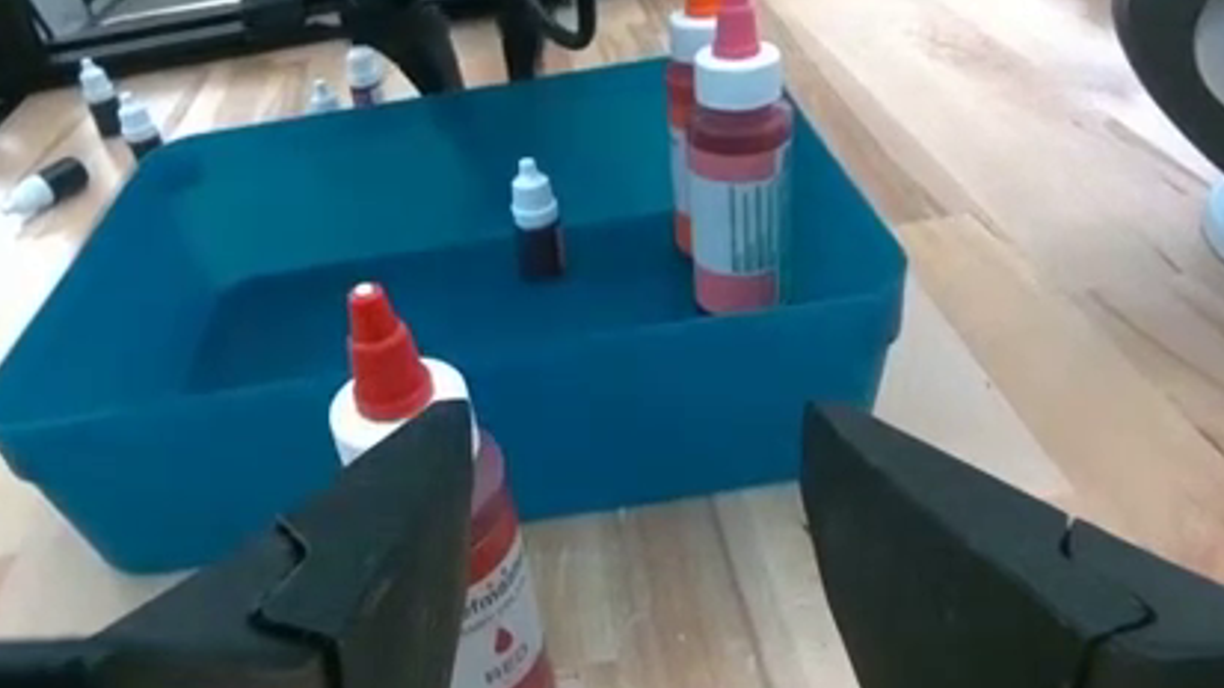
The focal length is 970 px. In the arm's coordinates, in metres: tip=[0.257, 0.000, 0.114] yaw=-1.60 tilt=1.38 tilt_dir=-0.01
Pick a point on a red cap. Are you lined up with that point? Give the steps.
Red cap: pixel (386, 369)
Where the gripper would land if lowered vertically: below the picture
Error right in the picture ≈ -0.041 m
Error up in the picture ≈ 0.052 m
Picture right, in the arm's axes = (cos(yaw), sin(yaw)) = (cos(-1.60), sin(-1.60)) = (-0.029, -1.000)
Picture up, in the arm's axes = (-sin(yaw), cos(yaw)) = (1.000, -0.029)
Move = error right × picture right + error up × picture up = -0.041 × (-0.029, -1.000) + 0.052 × (1.000, -0.029) = (0.053, 0.039) m
New position = tip + move = (0.257, 0.000) + (0.053, 0.039) = (0.310, 0.039) m
Distance to move = √(0.053² + 0.039²) = 0.066 m
Lined up (within 0.02 m)? 0.066 ≥ 0.02, so no
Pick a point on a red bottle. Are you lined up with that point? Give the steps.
Red bottle: pixel (736, 129)
Where the gripper would land if lowered vertically: below the picture
Error right in the picture ≈ 0.045 m
Error up in the picture ≈ 0.200 m
Picture right, in the arm's axes = (cos(yaw), sin(yaw)) = (cos(-1.60), sin(-1.60)) = (-0.029, -1.000)
Picture up, in the arm's axes = (-sin(yaw), cos(yaw)) = (1.000, -0.029)
Move = error right × picture right + error up × picture up = 0.045 × (-0.029, -1.000) + 0.200 × (1.000, -0.029) = (0.199, -0.051) m
New position = tip + move = (0.257, 0.000) + (0.199, -0.051) = (0.456, -0.051) m
Distance to move = √(0.199² + (-0.051)²) = 0.205 m
Lined up (within 0.02 m)? 0.205 ≥ 0.02, so no
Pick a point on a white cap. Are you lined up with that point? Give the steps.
White cap: pixel (531, 194)
Where the gripper would land if lowered vertically: below the picture
Error right in the picture ≈ -0.025 m
Error up in the picture ≈ 0.247 m
Picture right, in the arm's axes = (cos(yaw), sin(yaw)) = (cos(-1.60), sin(-1.60)) = (-0.029, -1.000)
Picture up, in the arm's axes = (-sin(yaw), cos(yaw)) = (1.000, -0.029)
Move = error right × picture right + error up × picture up = -0.025 × (-0.029, -1.000) + 0.247 × (1.000, -0.029) = (0.248, 0.018) m
New position = tip + move = (0.257, 0.000) + (0.248, 0.018) = (0.505, 0.018) m
Distance to move = √(0.248² + 0.018²) = 0.249 m
Lined up (within 0.02 m)? 0.249 ≥ 0.02, so no
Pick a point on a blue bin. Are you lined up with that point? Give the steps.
Blue bin: pixel (149, 407)
Where the gripper would land if lowered vertically: below the picture
Error right in the picture ≈ -0.118 m
Error up in the picture ≈ 0.105 m
Picture right, in the arm's axes = (cos(yaw), sin(yaw)) = (cos(-1.60), sin(-1.60)) = (-0.029, -1.000)
Picture up, in the arm's axes = (-sin(yaw), cos(yaw)) = (1.000, -0.029)
Move = error right × picture right + error up × picture up = -0.118 × (-0.029, -1.000) + 0.105 × (1.000, -0.029) = (0.108, 0.115) m
New position = tip + move = (0.257, 0.000) + (0.108, 0.115) = (0.365, 0.115) m
Distance to move = √(0.108² + 0.115²) = 0.158 m
Lined up (within 0.02 m)? 0.158 ≥ 0.02, so no
